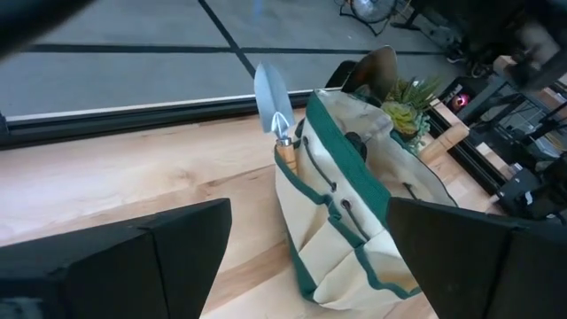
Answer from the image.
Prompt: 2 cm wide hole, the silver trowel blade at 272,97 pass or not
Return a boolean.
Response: false

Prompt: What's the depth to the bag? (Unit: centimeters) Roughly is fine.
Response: 24 cm from the camera.

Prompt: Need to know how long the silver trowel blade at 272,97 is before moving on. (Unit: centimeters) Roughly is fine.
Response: Estimated 8 cm.

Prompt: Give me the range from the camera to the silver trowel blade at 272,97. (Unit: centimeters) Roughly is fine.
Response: Its depth is about 28 cm.

